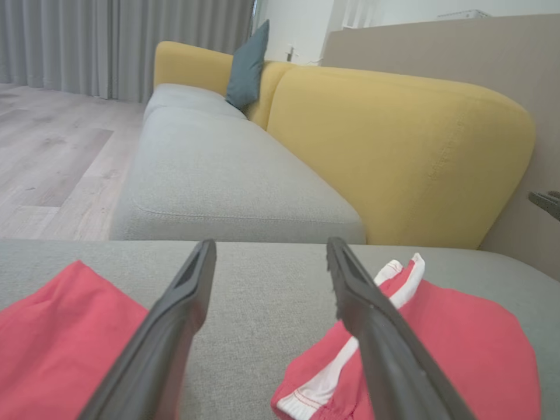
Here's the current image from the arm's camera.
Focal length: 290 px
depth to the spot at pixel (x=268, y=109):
62.0 inches.
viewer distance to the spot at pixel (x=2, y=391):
5.4 inches.
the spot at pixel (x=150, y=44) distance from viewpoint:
116.5 inches.
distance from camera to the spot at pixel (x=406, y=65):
43.5 inches.
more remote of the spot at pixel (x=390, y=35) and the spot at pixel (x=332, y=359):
The spot at pixel (x=390, y=35).
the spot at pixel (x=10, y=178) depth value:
43.6 inches.
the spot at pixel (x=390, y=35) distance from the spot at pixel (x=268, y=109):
26.1 inches.
